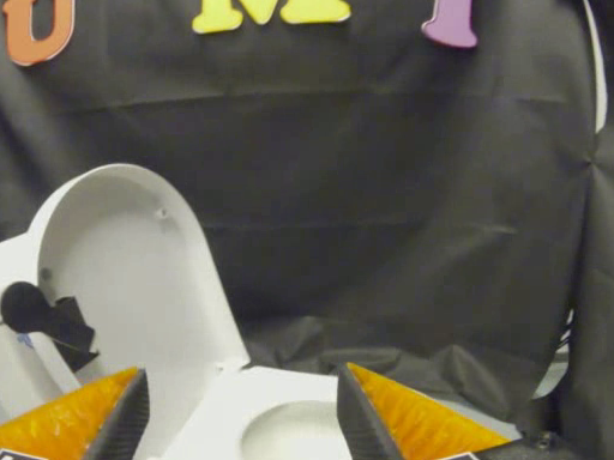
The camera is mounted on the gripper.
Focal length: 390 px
### Tell me how far into the scene the spot at pixel (455, 207) sits, measured from the camera.
~101.8 cm

### Tell me how far into the scene the spot at pixel (432, 276) sits, measured from the camera.
~109.7 cm

### Tell me how far into the scene the spot at pixel (76, 156) sits, measured from the camera.
~97.2 cm

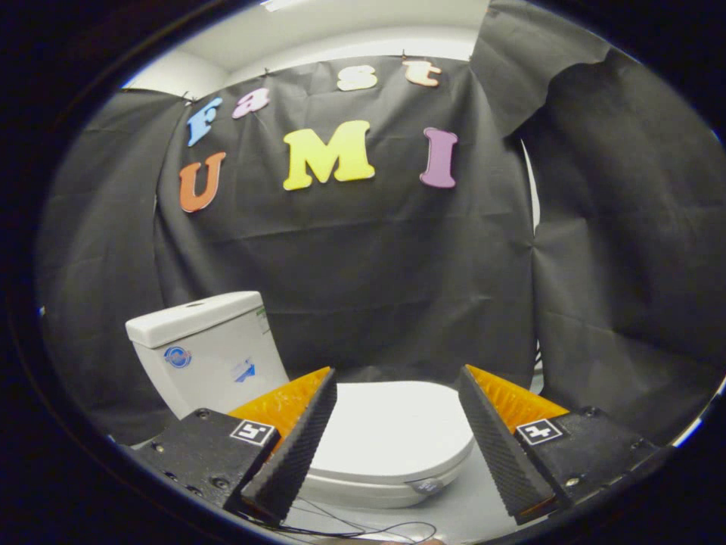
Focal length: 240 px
### Tell me how far into the scene the white tank @ (209, 349) sits, measured from the camera.
~40.5 cm

### Tell me how far into the scene the spot at pixel (532, 132) sits, measured from the camera.
~51.5 cm

### Tell me how far into the scene the cloth @ (575, 227) sits, measured from the camera.
~49.1 cm

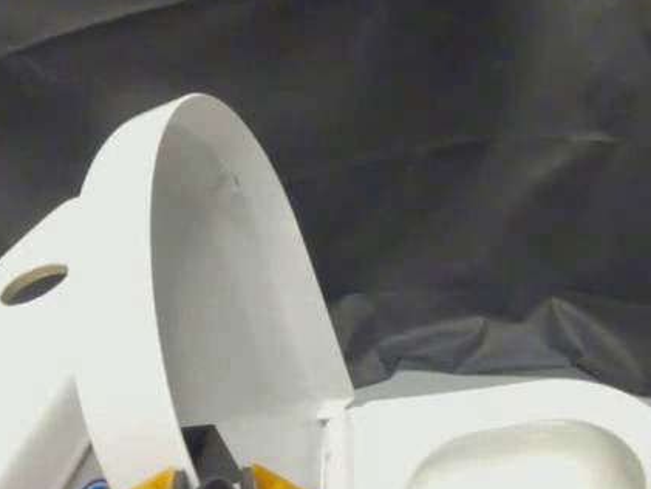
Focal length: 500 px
### Tell me how far into the scene the spot at pixel (458, 378) sits, measured from the camera.
~111.9 cm

### Tell me how far into the scene the black cloth wall @ (421, 101) sits, measured from the camera.
~89.5 cm

### Tell me how far into the scene the spot at pixel (565, 82) sits, measured from the camera.
~86.2 cm

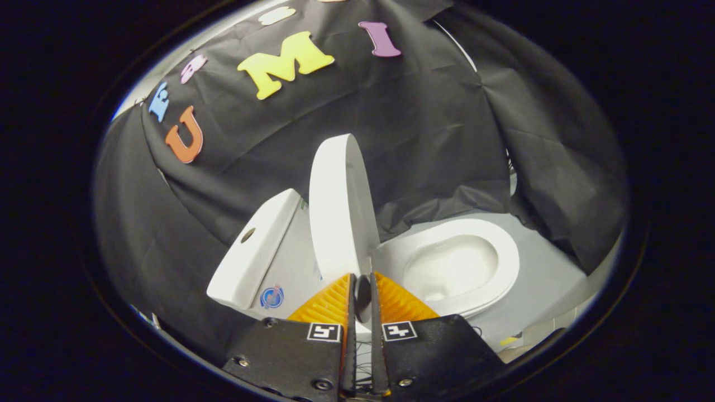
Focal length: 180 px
### Tell me how far into the scene the spot at pixel (422, 158) sits, measured from the camera.
~95.7 cm

### Tell me how far into the scene the seat @ (505, 263) sits, measured from the camera.
~30.5 cm

### Tell me how far into the scene the spot at pixel (351, 113) sits, measured from the camera.
~73.6 cm

